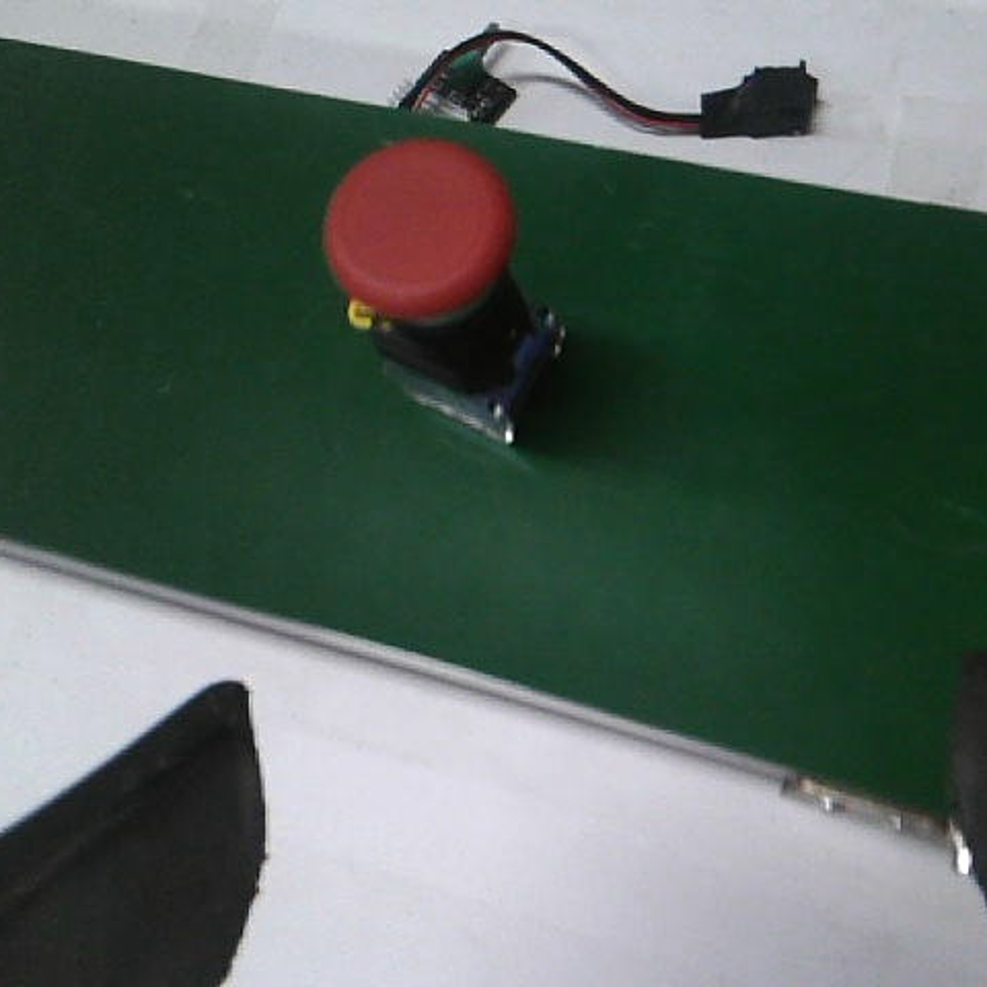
To face the red button head-on, the hand should translate 0.04 meters to the left and 0.05 meters up.
Only counting the approach direction, the red button is forward of the fingertip plane by 0.09 meters.
